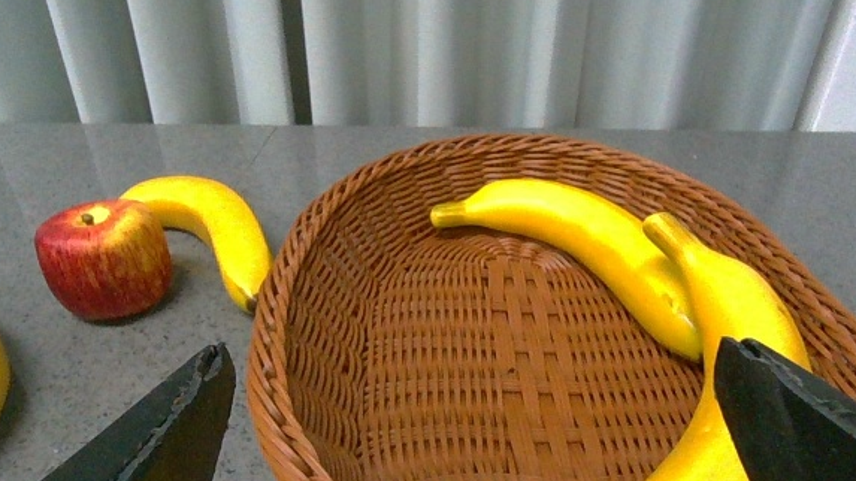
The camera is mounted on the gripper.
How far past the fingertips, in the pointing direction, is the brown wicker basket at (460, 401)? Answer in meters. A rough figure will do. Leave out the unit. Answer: 0.13
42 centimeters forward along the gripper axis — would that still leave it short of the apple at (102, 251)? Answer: nope
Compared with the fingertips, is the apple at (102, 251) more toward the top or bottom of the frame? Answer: top
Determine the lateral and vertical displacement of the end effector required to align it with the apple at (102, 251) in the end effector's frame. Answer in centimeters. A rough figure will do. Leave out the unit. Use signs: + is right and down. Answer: -17, 11
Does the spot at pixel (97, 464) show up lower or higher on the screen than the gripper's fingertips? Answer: lower
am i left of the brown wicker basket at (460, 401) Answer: yep
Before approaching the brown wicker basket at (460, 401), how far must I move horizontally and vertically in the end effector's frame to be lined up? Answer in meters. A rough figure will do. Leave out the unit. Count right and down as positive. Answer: 0.02, 0.15
